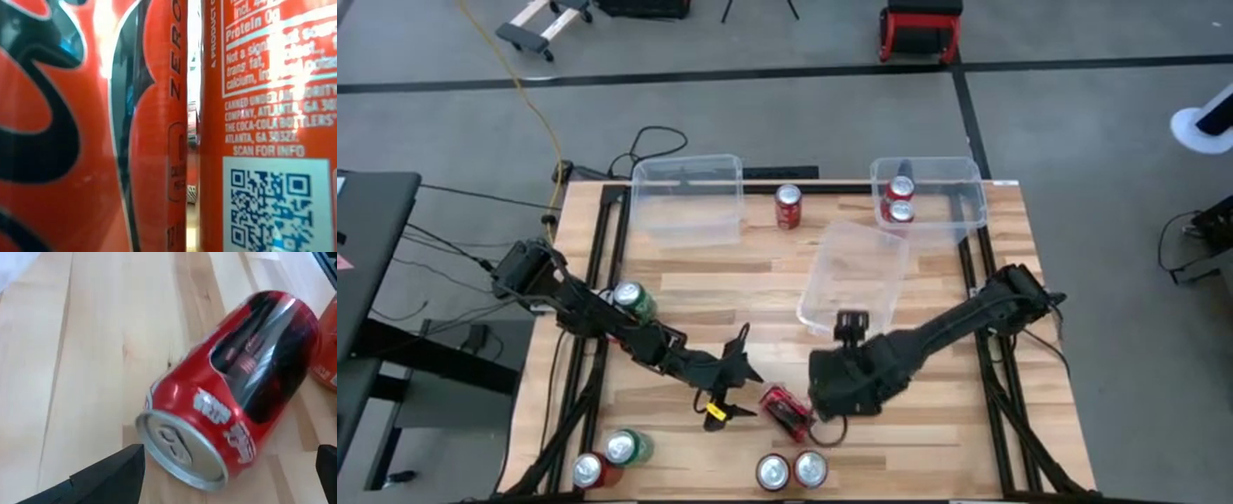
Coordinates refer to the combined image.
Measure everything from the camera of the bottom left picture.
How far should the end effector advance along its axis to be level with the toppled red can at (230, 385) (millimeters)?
30 mm.
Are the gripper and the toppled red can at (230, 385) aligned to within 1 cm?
Nope.
